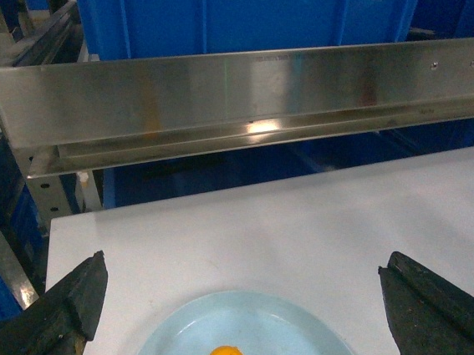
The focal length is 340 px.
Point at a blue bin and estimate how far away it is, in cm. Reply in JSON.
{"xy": [129, 21], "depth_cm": 27.8}
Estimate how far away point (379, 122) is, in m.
0.407
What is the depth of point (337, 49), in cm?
32.4
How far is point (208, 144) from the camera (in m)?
0.360
